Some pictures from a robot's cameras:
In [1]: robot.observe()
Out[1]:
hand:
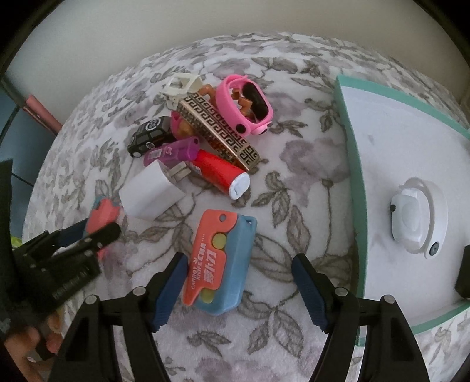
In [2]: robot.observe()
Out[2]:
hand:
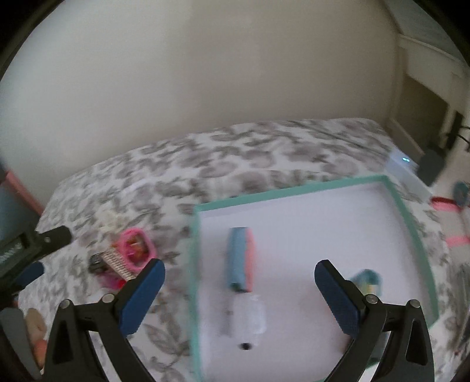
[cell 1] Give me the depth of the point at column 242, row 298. Looks like 11.9 centimetres.
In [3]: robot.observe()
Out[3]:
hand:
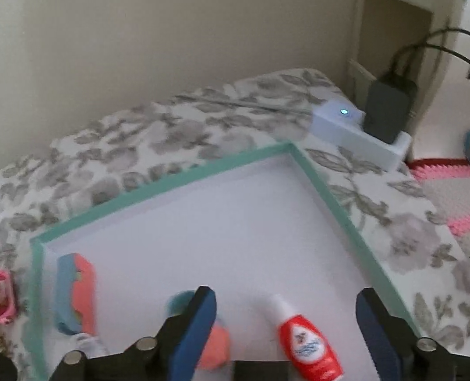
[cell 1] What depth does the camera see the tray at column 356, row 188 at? Estimated at 11.0 centimetres.
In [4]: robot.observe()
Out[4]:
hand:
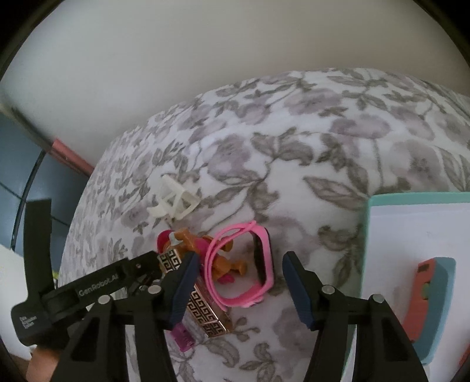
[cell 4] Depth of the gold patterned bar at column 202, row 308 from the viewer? Somewhere near 11.5 centimetres.
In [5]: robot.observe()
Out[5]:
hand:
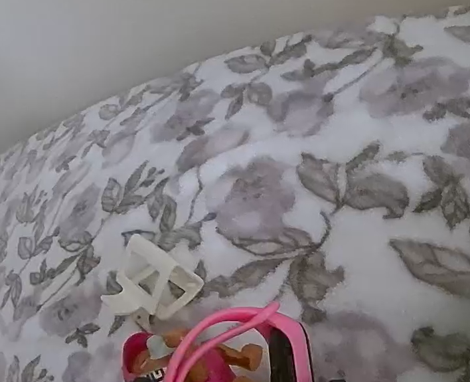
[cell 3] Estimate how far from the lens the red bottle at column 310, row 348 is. Maybe 14.3 centimetres.
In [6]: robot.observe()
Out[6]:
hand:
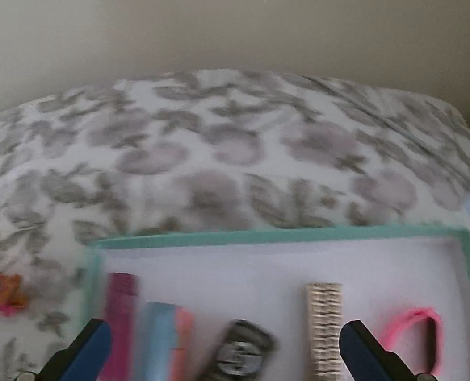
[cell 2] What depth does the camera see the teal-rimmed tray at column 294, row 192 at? About 23.1 centimetres from the camera.
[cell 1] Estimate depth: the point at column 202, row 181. I'd say 15.6 centimetres.
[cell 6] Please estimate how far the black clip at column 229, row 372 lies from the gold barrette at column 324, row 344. Best guess: 6.0 centimetres.
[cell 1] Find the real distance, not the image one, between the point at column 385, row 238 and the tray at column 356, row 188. 4.8 centimetres or so.
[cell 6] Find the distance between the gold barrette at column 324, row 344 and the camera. That's 14.0 centimetres.
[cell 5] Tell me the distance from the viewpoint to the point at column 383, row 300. 17.4 centimetres from the camera.
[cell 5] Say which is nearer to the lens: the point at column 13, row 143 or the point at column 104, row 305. The point at column 104, row 305, it seems.
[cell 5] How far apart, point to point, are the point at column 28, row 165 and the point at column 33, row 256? 25.4 centimetres
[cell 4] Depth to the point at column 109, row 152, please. It's roughly 54.8 centimetres from the lens.
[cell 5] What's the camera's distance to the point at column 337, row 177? Estimated at 23.2 centimetres.
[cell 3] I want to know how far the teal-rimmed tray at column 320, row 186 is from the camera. Its depth is about 22.7 centimetres.
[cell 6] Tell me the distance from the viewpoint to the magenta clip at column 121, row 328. The magenta clip at column 121, row 328 sits about 15.4 centimetres away.
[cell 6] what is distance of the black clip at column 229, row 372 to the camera Looks like 12.2 centimetres.
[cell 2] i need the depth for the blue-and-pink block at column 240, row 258 That's 17.6 centimetres.
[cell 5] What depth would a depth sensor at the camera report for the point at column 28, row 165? Its depth is about 59.2 centimetres.
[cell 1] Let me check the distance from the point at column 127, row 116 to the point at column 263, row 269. Around 29.8 centimetres, point to point.
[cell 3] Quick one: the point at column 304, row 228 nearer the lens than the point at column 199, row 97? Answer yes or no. Yes
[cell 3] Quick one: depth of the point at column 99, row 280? 22.0 centimetres.
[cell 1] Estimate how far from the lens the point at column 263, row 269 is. The camera is 12.3 centimetres from the point at column 263, row 269.
